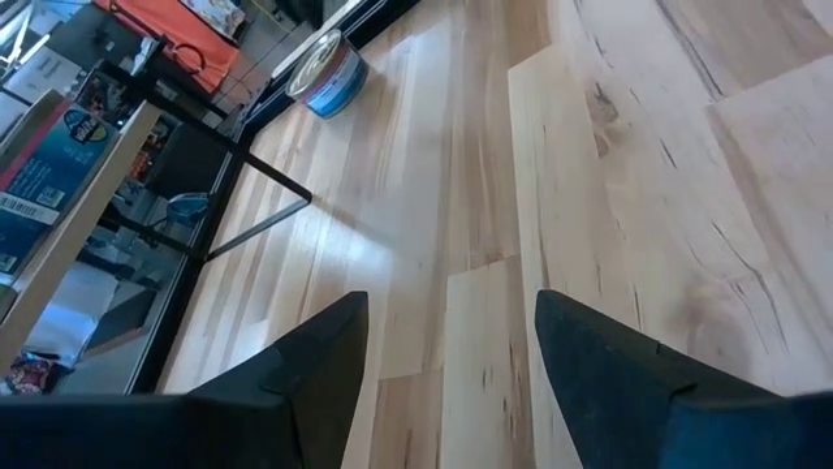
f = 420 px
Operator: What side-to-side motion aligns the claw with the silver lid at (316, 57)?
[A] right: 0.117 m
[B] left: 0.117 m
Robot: [B]
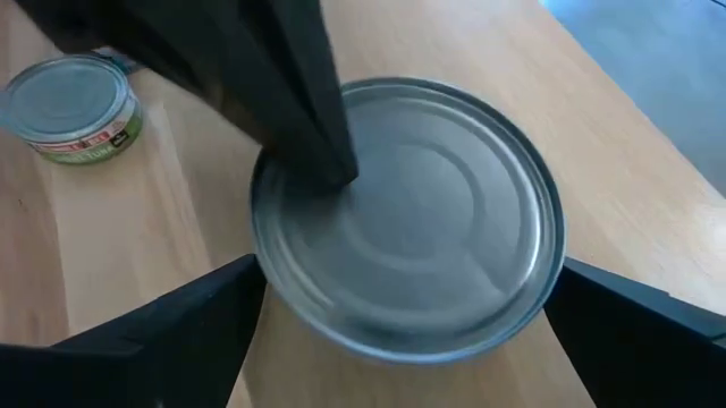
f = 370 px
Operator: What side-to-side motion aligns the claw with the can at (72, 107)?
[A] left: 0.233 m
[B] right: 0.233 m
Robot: [A]
